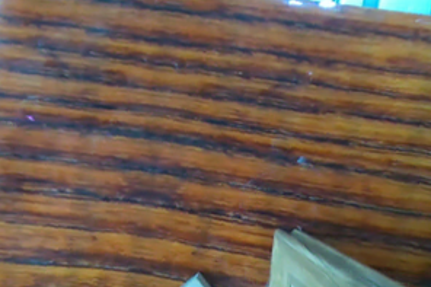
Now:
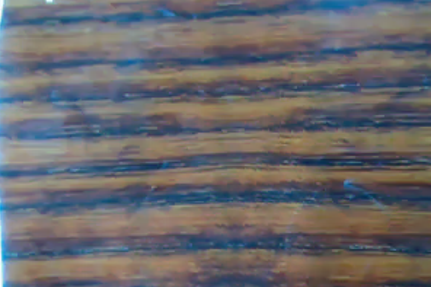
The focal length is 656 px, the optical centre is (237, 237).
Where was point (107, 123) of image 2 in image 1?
[74, 70]
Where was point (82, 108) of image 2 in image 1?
[57, 56]
